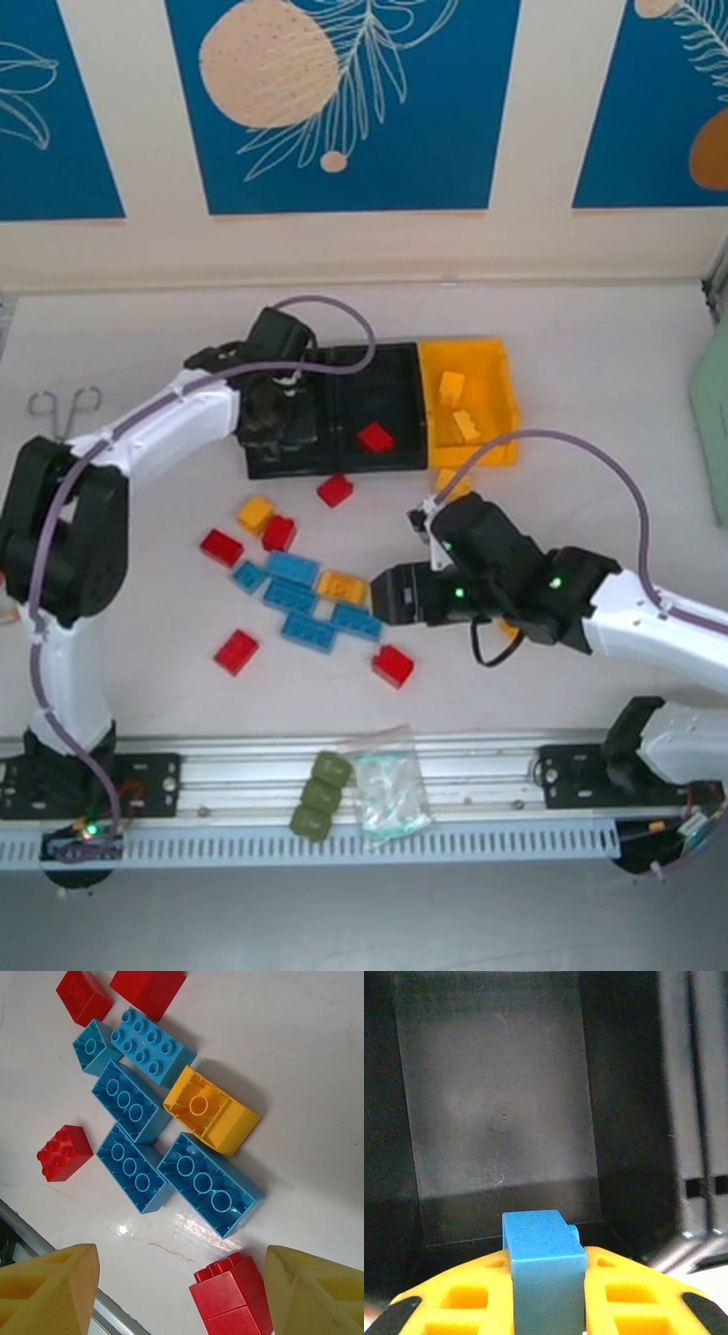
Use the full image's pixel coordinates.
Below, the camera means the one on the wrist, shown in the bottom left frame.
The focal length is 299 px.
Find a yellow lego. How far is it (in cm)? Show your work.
Location: (213, 1115)
Edge pixels: (172, 1087), (246, 1139)
Size in the image = sqrt((246 - 172)**2 + (1139 - 1087)**2) = 90 px
Physical size ~ 5.9 cm
Depth = focal length * physical size / size in the image = 299 * 5.9 / 90 = 19.6 cm
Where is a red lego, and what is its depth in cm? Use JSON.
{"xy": [232, 1297], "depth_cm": 15.9}
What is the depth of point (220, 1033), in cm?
20.4
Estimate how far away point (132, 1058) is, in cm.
22.0
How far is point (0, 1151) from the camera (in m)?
0.357
